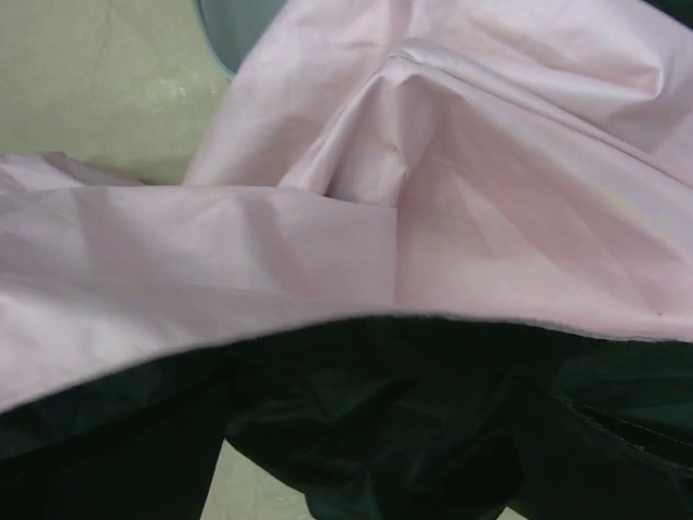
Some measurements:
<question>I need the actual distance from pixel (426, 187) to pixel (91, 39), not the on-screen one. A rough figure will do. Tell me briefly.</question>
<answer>Approximately 19 cm.</answer>
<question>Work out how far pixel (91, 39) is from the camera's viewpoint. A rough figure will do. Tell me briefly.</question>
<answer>24 cm or so.</answer>
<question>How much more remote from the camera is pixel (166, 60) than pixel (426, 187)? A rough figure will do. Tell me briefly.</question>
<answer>Close to 4 cm.</answer>
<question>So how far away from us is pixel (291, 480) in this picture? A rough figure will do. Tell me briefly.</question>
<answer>Looks like 21 cm.</answer>
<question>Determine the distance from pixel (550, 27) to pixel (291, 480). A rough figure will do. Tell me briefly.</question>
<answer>Close to 21 cm.</answer>
